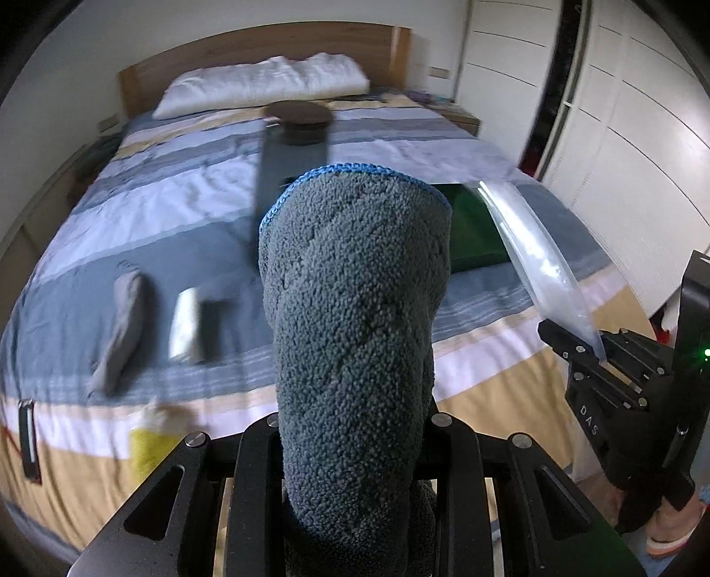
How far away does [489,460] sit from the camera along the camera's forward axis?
0.210 feet

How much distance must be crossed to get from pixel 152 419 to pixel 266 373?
157 millimetres

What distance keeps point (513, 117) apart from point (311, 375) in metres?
1.922

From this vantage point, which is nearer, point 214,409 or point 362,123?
point 214,409

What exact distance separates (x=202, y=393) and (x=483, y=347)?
1.134ft

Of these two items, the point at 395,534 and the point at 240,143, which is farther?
the point at 240,143

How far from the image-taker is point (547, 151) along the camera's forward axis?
1.158m

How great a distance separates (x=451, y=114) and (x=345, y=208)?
1.921 metres

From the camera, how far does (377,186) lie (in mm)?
73

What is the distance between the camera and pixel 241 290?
352mm

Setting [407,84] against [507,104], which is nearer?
[507,104]

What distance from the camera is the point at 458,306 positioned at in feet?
1.193

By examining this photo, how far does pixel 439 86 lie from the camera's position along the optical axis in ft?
5.051

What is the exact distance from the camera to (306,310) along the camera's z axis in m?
0.064

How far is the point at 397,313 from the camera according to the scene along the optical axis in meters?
0.064

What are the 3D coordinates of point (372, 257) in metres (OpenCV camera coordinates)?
(0.004, -0.011, 0.064)

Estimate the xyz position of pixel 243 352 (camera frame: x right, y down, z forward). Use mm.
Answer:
(-131, 59, 298)

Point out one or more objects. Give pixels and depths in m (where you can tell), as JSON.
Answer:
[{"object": "yellow towel", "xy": [149, 448], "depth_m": 0.193}, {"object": "grey sock", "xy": [122, 319], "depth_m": 0.274}, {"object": "phone", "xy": [27, 435]}, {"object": "white rolled cloth", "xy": [184, 323], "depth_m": 0.280}, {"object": "bag", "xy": [533, 248]}, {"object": "dark grey-blue fleece cloth", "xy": [355, 288], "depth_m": 0.062}]
